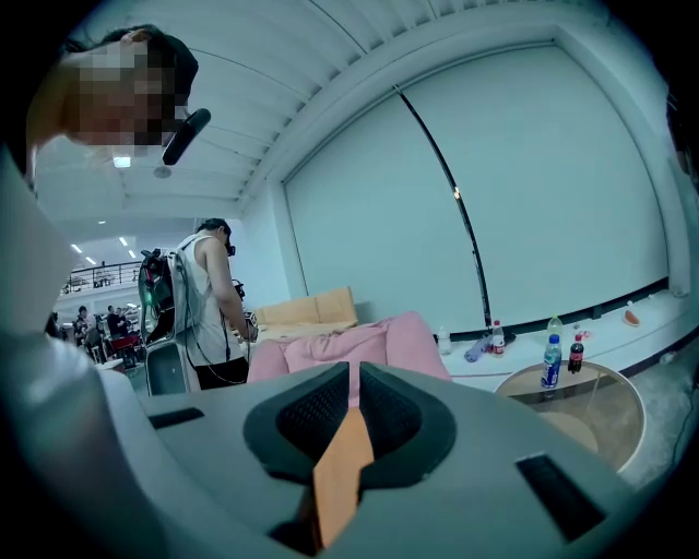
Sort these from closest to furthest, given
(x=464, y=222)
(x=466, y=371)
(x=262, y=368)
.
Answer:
1. (x=262, y=368)
2. (x=466, y=371)
3. (x=464, y=222)

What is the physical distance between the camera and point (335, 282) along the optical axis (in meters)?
1.677

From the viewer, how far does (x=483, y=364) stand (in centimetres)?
71.9

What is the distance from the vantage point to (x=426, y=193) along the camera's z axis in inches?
40.79

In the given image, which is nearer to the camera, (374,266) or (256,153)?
(374,266)

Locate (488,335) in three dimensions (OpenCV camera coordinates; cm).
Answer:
(93.4, 37.1, 88.8)

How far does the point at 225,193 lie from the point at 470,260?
3.374m

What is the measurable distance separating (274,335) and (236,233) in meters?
2.625

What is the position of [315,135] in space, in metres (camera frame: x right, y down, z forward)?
(-0.383, -1.565, 1.409)

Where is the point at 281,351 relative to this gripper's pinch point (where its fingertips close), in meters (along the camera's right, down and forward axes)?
(-0.264, 0.221, 0.478)

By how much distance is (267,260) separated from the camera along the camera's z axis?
2.084 meters

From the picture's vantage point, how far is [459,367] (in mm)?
800

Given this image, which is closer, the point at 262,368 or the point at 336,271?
the point at 262,368

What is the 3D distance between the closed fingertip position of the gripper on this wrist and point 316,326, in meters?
1.307

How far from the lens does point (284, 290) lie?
189.0cm

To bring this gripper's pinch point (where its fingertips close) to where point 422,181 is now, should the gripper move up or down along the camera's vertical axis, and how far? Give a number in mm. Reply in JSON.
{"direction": "up", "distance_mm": 777}

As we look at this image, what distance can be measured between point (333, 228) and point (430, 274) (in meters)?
1.013

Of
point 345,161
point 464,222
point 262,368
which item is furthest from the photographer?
point 345,161

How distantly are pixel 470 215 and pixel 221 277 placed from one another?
1.450m

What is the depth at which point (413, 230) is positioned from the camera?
3.742 feet

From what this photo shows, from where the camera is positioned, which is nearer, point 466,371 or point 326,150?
point 466,371

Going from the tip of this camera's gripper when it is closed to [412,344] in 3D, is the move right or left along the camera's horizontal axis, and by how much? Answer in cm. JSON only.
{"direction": "right", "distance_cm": 18.6}

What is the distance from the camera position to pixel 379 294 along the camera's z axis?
54.79 inches

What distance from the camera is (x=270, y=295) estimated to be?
7.049ft

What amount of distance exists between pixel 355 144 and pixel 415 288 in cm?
143.1

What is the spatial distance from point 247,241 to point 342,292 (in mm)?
2190

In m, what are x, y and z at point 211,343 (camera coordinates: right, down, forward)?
(-0.607, 0.273, 0.563)
